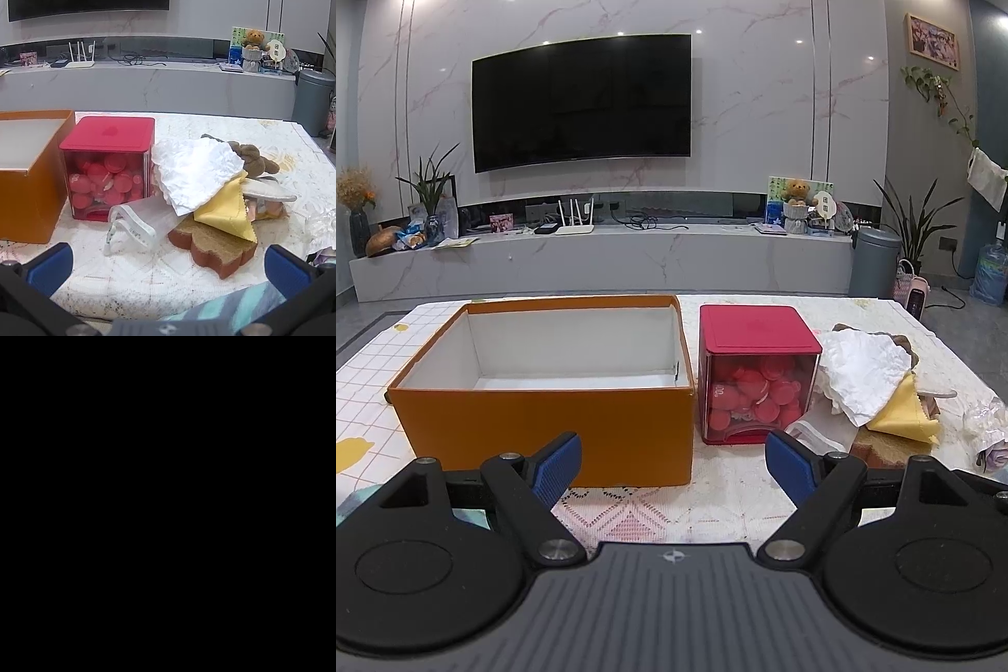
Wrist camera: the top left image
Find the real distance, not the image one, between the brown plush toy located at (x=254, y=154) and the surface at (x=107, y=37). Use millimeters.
1966 millimeters
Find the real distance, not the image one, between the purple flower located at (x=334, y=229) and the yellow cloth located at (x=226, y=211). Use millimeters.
151 millimeters
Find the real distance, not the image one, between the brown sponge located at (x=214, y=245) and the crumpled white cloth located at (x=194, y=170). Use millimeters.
118 millimeters
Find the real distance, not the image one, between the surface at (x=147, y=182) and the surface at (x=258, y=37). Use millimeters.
1850 millimeters
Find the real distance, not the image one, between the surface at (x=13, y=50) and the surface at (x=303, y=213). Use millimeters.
2481 millimeters
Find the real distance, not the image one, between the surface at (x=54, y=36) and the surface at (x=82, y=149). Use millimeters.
2090 millimeters
